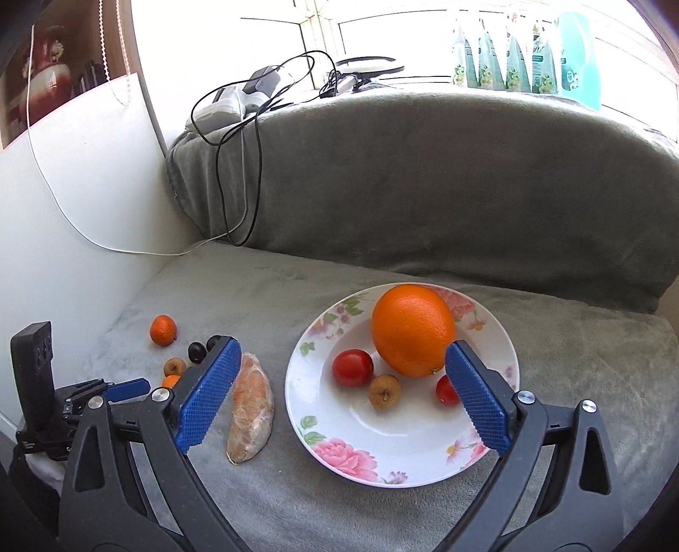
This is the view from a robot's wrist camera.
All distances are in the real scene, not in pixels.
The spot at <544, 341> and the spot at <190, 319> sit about 41cm from each other.
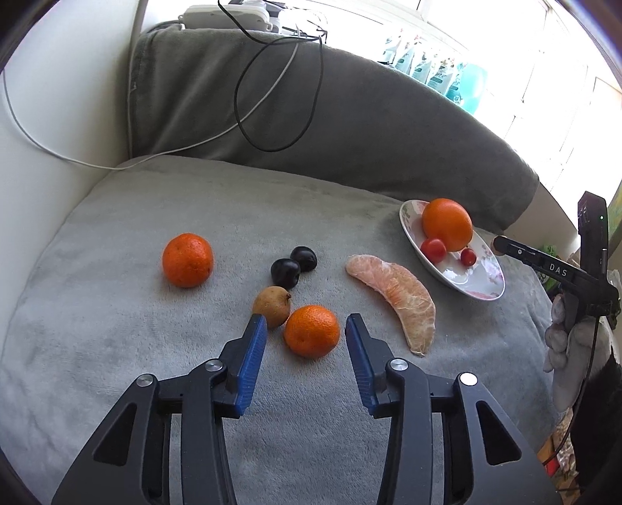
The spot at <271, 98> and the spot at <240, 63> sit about 7cm from each other.
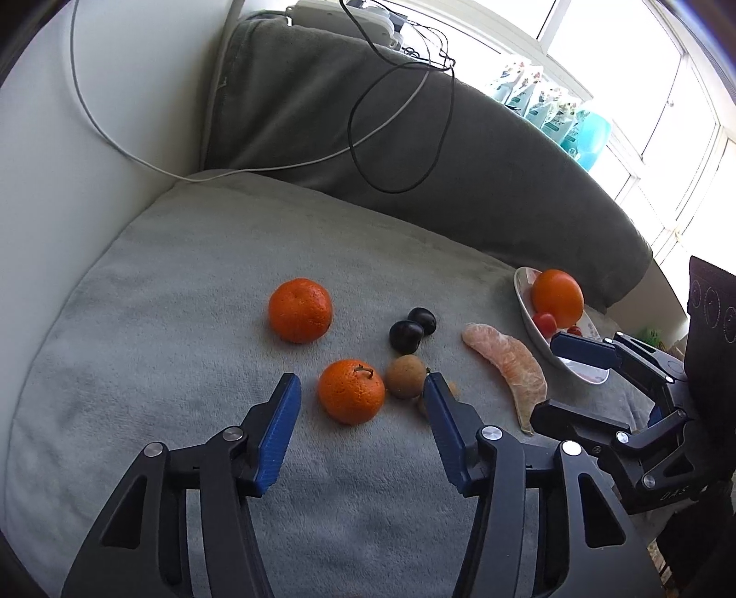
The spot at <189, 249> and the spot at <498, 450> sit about 23cm from each other.
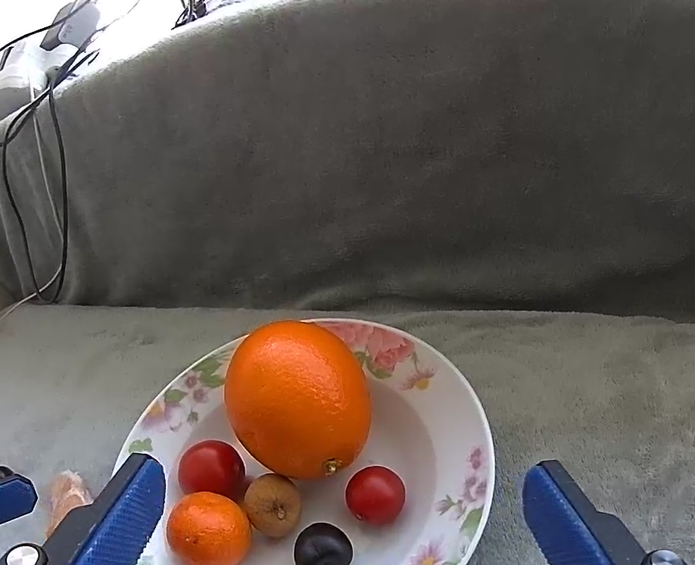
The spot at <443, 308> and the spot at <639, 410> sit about 14cm from each other.
